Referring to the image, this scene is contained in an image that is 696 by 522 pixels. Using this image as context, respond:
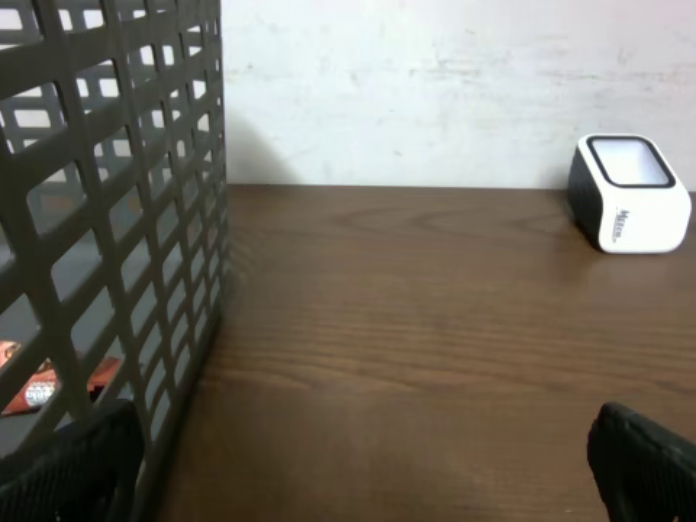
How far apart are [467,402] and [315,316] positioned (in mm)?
141

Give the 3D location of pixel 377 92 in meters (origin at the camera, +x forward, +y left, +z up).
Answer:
(0.558, -0.036, 0.200)

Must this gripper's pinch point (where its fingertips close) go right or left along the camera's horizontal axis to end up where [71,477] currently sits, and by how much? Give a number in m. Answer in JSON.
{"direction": "left", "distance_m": 0.047}

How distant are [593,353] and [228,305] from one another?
11.57 inches

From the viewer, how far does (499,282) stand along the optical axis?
1.400ft

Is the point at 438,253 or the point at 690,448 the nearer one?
the point at 690,448

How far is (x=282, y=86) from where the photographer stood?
56.3 cm

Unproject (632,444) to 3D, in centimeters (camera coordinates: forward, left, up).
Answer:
(8.0, -5.0, -3.2)

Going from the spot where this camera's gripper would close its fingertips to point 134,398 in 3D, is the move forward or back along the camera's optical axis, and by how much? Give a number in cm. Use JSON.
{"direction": "forward", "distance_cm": 11.3}

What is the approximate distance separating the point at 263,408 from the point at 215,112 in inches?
7.64

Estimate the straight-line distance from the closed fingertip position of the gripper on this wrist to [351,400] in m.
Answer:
0.226

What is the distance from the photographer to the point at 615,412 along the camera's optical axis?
8.7cm

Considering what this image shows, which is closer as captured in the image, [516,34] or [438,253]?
[438,253]

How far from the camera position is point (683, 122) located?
0.550m

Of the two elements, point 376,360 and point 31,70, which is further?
point 376,360

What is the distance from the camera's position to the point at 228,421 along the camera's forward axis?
0.302 meters

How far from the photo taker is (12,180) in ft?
0.376

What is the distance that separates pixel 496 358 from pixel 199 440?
0.690ft

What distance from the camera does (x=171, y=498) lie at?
0.258 meters

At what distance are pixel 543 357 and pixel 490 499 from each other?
0.418ft

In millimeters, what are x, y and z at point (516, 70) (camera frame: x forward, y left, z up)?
(535, -195, 220)

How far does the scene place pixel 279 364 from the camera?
0.344 meters

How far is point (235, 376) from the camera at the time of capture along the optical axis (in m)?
0.335

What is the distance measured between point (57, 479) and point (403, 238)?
17.36 inches

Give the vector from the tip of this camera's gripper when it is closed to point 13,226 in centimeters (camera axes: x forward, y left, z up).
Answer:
(2.2, 8.4, 4.2)

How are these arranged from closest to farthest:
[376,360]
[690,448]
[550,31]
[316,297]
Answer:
1. [690,448]
2. [376,360]
3. [316,297]
4. [550,31]

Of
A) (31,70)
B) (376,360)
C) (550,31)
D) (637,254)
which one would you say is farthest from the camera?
(550,31)
